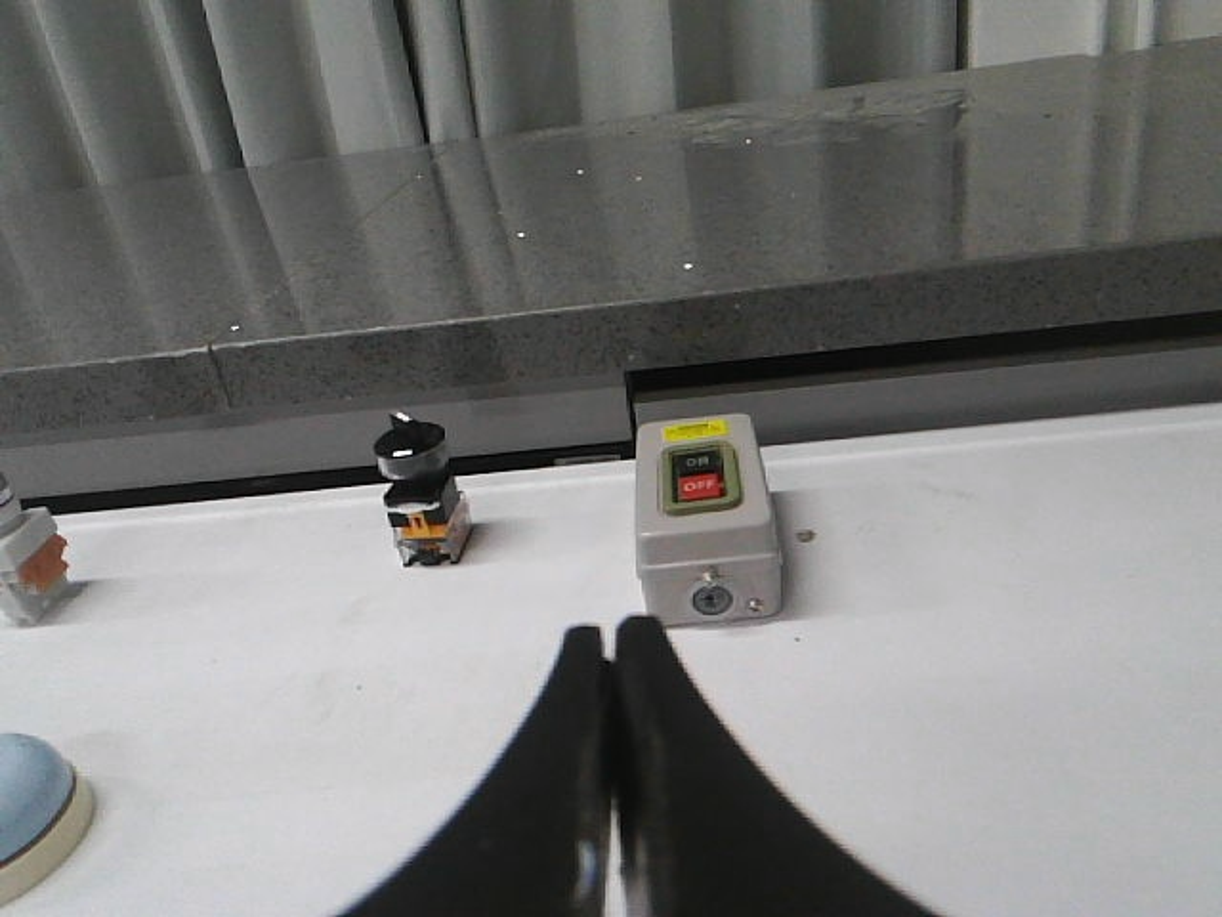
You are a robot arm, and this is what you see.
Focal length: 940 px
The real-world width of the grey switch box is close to 54 millimetres.
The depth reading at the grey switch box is 373 millimetres.
